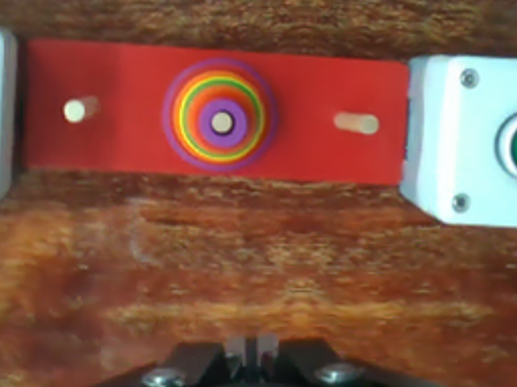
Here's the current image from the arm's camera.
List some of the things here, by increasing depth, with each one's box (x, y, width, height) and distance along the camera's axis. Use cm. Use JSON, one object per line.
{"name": "colorful stacking ring", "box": [164, 60, 113, 111], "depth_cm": 36.6}
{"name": "red peg board", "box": [22, 40, 386, 145], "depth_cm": 42.2}

